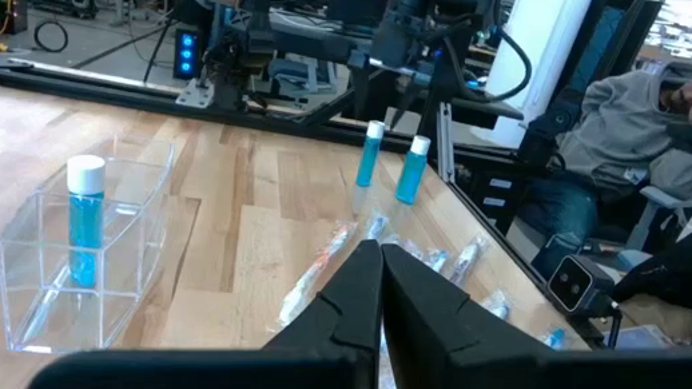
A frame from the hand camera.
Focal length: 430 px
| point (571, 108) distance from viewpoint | 83.5 cm |
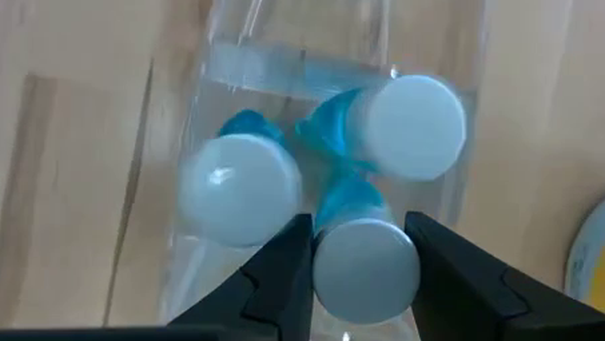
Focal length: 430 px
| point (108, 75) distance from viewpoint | 16.7 cm |
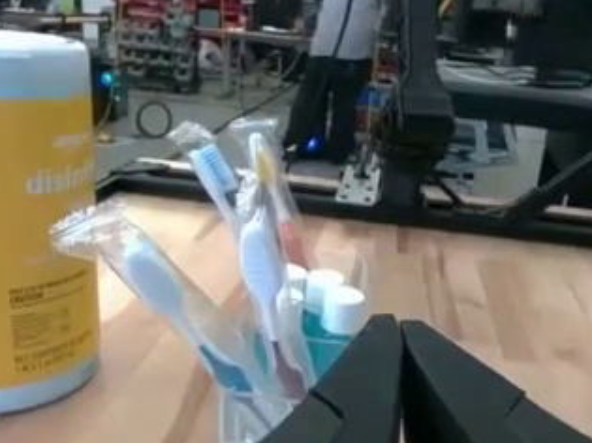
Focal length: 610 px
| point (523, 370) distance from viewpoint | 44.8 cm |
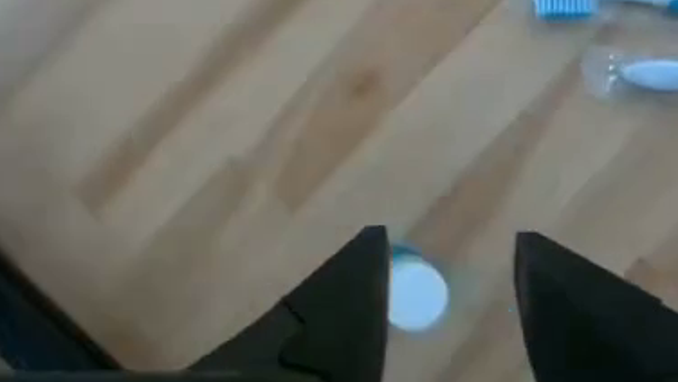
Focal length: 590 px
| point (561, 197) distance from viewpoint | 31.8 cm |
